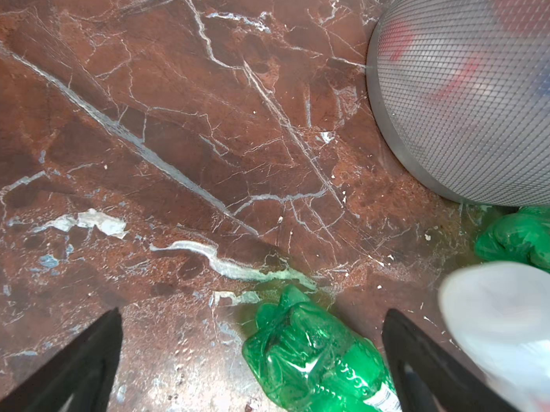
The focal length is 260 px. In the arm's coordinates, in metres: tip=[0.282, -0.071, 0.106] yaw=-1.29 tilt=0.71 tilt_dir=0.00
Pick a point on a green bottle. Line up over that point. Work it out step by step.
Green bottle: pixel (319, 368)
Spot straight below the gripper: (216, 283)
Error right in the picture ≈ 0.052 m
Error up in the picture ≈ -0.038 m
Picture right, in the arm's axes = (cos(yaw), sin(yaw)) = (cos(-1.29), sin(-1.29)) = (0.277, -0.961)
Picture up, in the arm's axes = (-sin(yaw), cos(yaw)) = (0.961, 0.277)
Move = error right × picture right + error up × picture up = 0.052 × (0.277, -0.961) + (-0.038) × (0.961, 0.277) = (-0.022, -0.060) m
New position = tip + move = (0.282, -0.071) + (-0.022, -0.060) = (0.260, -0.131) m
Length of the move = √((-0.022)² + (-0.060)²) = 0.064 m
Lined up already (within 0.02 m)? 0.064 ≥ 0.02, so no
